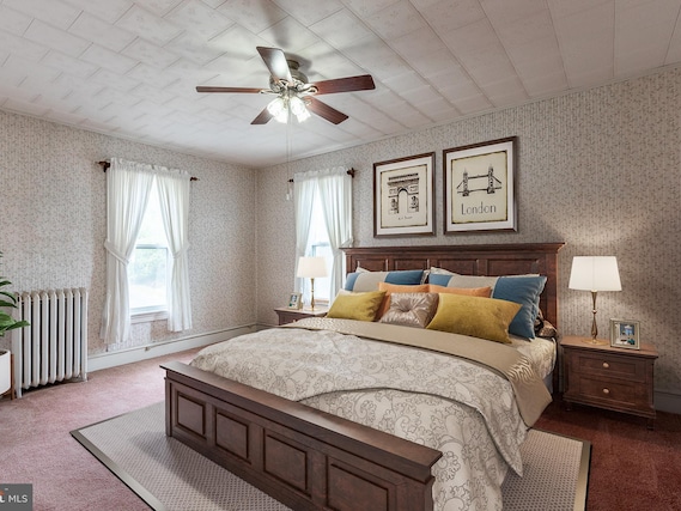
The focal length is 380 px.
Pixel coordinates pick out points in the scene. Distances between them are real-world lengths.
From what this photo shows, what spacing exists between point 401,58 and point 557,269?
2.24 metres

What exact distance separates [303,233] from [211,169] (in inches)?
64.1

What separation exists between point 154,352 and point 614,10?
5.37m

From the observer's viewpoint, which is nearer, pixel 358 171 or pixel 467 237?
pixel 467 237

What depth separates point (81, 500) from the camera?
199 cm

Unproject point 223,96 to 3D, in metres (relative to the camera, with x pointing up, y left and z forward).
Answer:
(1.40, 1.03, 3.32)

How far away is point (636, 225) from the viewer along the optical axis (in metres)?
3.15

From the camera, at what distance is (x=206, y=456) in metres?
2.37

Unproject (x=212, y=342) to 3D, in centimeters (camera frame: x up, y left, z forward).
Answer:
(-125, 184, 541)

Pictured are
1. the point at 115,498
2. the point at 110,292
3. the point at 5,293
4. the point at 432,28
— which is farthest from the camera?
the point at 110,292

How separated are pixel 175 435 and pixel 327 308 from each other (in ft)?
7.99

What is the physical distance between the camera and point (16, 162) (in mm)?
3631

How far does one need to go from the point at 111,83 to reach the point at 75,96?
51 centimetres

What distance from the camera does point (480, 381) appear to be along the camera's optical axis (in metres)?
1.90

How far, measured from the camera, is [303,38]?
2.46m

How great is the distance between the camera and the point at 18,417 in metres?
3.03

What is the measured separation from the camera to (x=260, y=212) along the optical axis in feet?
19.4

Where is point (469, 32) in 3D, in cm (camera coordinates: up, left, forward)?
(142, -82, 245)

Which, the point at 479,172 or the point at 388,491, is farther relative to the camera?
the point at 479,172

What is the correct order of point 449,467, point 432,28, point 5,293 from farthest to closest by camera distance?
point 5,293 → point 432,28 → point 449,467

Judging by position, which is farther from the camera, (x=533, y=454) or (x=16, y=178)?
(x=16, y=178)

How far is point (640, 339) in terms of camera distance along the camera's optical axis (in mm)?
3140

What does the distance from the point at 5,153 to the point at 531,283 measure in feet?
16.1
